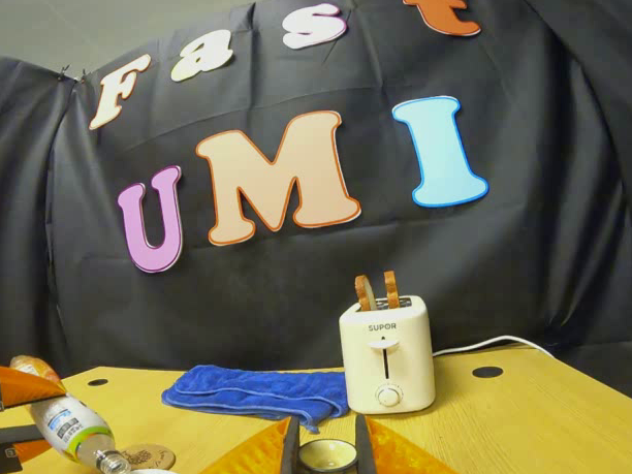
Compute the depth of the folded blue towel near (253, 393) in camera coordinates. [inches]
It's roughly 18.9 inches from the lens.
Compute the depth of the white toaster near (386, 368) in camera coordinates. [inches]
It's roughly 15.6 inches from the lens.
Compute the depth of the teacup lid near (327, 457) in camera coordinates. [inches]
It's roughly 4.2 inches from the lens.
